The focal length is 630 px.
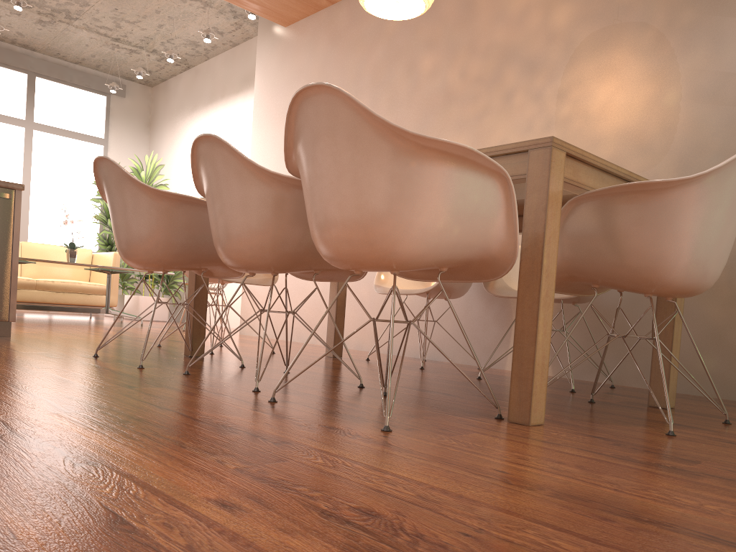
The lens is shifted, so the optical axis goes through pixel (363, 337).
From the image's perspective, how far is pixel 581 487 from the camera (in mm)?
1139

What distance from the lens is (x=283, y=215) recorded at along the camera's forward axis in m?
2.16

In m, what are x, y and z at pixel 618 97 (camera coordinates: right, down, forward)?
(1.37, -1.29, 3.41)

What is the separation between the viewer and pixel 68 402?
5.44ft

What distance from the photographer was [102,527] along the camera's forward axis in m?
0.78

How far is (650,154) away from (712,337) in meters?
0.99

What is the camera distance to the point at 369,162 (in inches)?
63.1

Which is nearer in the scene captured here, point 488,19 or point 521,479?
point 521,479

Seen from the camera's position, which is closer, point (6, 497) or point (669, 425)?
point (6, 497)

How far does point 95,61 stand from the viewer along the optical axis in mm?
8486

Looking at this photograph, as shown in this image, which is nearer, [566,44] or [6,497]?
[6,497]

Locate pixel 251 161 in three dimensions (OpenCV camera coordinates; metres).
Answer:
(-0.37, -0.58, 2.09)

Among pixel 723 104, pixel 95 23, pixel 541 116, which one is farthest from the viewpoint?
pixel 95 23

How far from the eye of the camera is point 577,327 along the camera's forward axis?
3.55 m

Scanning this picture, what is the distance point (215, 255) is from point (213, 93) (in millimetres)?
6047

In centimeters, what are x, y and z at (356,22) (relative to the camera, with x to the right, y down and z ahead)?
(-5, -247, 498)

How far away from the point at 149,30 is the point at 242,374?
6401 millimetres

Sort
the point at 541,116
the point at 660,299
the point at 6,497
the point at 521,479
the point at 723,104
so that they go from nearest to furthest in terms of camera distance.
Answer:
the point at 6,497
the point at 521,479
the point at 660,299
the point at 723,104
the point at 541,116

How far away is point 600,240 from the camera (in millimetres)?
1959

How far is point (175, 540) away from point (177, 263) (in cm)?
212

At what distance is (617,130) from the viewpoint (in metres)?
3.40

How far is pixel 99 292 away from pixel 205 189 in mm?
5499

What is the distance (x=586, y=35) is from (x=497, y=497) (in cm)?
335
